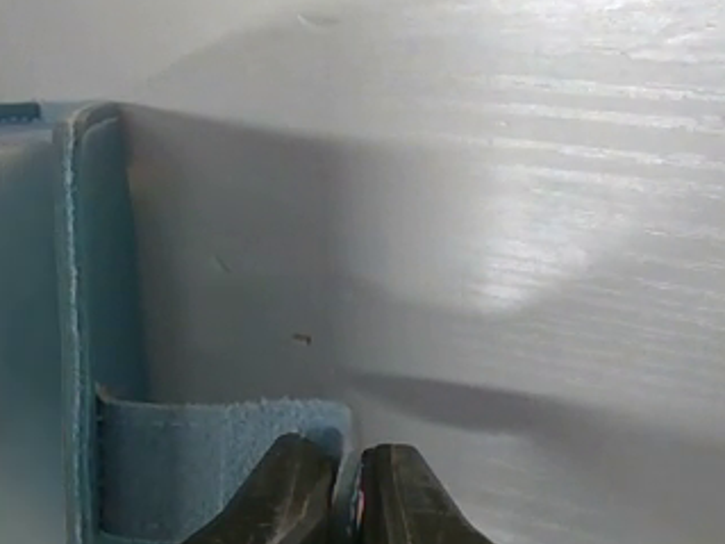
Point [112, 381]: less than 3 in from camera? No
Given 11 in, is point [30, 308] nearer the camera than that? Yes
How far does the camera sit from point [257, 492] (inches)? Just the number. 4.6
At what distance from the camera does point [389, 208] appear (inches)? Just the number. 6.8
